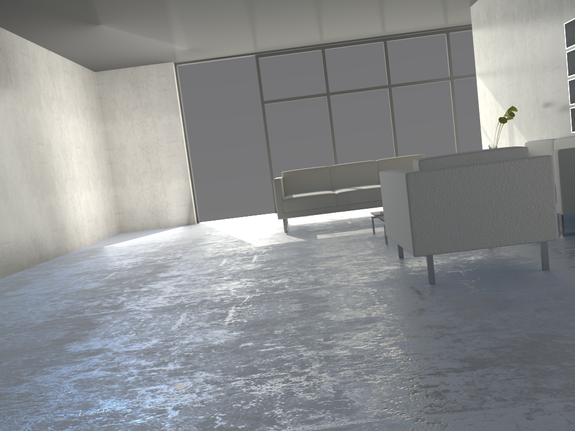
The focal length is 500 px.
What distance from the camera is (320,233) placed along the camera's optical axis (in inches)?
198

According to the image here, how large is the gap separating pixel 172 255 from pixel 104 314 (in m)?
1.95

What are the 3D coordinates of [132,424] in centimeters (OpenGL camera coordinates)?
(-46, -62, -148)

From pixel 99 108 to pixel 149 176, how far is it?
4.13 feet

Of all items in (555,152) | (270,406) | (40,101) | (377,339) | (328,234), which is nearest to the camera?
(270,406)

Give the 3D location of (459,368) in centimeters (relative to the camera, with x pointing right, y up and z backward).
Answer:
(54, -48, -157)

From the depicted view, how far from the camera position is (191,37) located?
251 inches

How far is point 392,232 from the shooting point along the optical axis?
3086mm

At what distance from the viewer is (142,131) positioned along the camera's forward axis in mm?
7669

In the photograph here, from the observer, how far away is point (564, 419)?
1223 millimetres

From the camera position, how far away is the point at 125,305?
299cm

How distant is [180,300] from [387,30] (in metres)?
5.81

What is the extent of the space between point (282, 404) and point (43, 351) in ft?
4.49

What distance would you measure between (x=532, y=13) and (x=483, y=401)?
487cm

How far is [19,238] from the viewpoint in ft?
16.5

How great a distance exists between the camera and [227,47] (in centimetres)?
715

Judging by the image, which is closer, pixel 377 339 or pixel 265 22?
pixel 377 339

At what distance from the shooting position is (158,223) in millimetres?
7810

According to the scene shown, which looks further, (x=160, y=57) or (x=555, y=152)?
(x=160, y=57)

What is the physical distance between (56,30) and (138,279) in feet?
11.0

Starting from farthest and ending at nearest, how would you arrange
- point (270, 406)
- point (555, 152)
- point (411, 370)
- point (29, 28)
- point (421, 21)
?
point (421, 21) > point (29, 28) > point (555, 152) > point (411, 370) > point (270, 406)

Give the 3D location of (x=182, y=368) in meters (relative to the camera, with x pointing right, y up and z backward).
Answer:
(-0.40, -0.57, -1.87)

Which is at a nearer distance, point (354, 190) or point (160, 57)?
point (354, 190)
